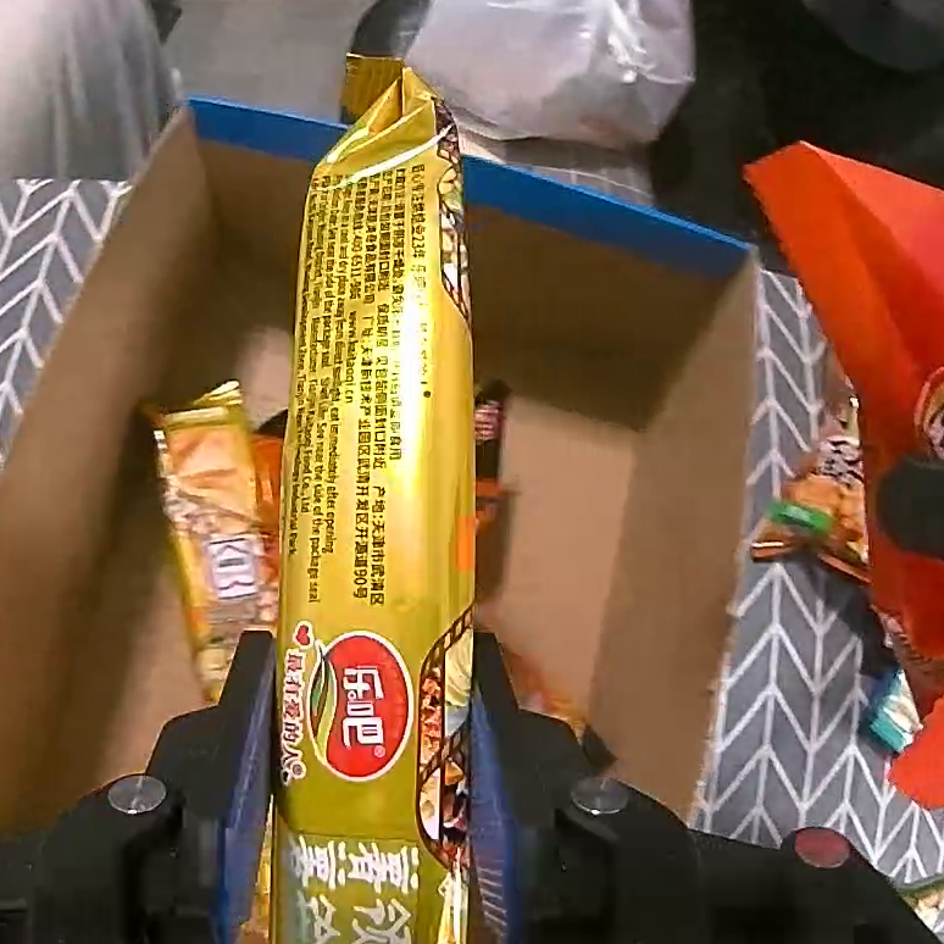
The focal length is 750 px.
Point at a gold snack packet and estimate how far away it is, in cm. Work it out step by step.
Position in the image: (376, 631)
Opposite edges: (279, 646), (473, 650)
Size in the image = √((473 − 279)² + (650 − 646)²) = 194 px
Real size ≈ 2.9 cm
Distance from the camera = focal length × real size ÷ size in the image = 750 × 2.9 ÷ 194 = 11.2 cm
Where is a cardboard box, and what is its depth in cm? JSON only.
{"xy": [612, 317], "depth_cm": 31.0}
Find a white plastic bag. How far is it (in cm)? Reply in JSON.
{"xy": [559, 26], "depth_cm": 52.9}
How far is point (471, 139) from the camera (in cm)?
61.6
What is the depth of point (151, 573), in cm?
31.2
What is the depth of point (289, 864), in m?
0.099
